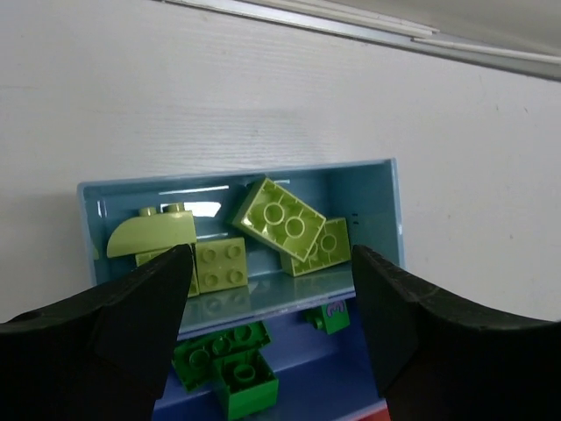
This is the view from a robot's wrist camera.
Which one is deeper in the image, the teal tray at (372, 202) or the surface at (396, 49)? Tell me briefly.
Probably the surface at (396, 49).
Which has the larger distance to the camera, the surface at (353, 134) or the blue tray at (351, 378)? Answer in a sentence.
It's the surface at (353, 134).
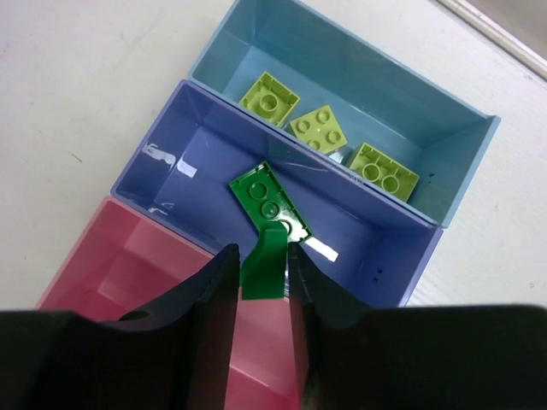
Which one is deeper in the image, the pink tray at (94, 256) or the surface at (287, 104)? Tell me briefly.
Probably the surface at (287, 104).
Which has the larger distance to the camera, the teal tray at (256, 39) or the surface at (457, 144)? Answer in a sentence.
It's the teal tray at (256, 39).
